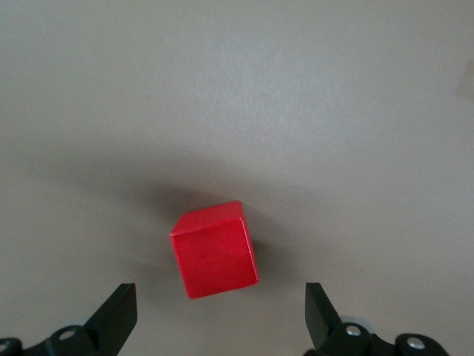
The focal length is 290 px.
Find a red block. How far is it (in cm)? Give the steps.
Location: (211, 242)
Endpoints: (177, 259), (250, 241)
Span in pixels = √((250 - 177)² + (259 - 241)²) = 75 px
Physical span ≈ 4.8 cm
Distance from the camera = focal length · physical span / span in pixels = 290 · 4.8 / 75 = 18.6 cm
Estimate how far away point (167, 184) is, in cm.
22.9
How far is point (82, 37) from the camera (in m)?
0.21
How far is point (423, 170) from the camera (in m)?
0.23
